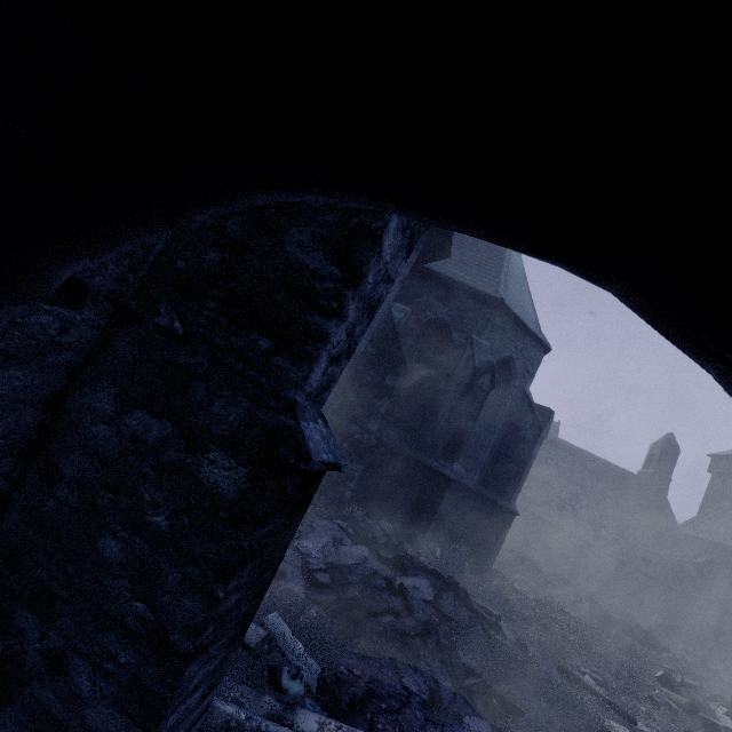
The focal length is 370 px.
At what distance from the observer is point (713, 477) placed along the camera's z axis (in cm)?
3259

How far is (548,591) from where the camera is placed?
561 inches

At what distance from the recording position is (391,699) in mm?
3061

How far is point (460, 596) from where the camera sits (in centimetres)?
626

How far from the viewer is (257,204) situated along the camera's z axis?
4.46ft

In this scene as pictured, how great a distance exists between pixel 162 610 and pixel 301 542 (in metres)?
4.65

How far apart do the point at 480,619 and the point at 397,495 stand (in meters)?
3.54

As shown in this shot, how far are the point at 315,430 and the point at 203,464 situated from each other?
55 centimetres

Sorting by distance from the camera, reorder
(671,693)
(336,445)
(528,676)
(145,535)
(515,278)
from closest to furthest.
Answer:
(145,535)
(336,445)
(528,676)
(671,693)
(515,278)

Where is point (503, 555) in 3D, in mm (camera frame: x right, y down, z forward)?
(5963, 8190, 15836)

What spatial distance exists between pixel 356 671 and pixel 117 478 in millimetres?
2862

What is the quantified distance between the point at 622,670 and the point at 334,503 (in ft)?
25.5

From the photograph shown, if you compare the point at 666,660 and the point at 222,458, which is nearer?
the point at 222,458

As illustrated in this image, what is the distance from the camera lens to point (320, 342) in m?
1.82

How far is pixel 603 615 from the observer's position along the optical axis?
579 inches

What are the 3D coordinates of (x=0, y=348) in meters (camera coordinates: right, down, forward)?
(-1.61, -0.08, 1.61)

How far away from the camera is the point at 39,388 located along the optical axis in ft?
6.04

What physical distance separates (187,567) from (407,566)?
5.47m

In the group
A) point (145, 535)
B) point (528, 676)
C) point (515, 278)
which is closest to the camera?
point (145, 535)

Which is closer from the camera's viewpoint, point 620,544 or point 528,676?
point 528,676

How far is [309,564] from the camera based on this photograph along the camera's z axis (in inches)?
177

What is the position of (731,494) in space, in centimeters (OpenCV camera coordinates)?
(2988, 1052, 2992)

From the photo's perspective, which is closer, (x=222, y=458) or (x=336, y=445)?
(x=222, y=458)
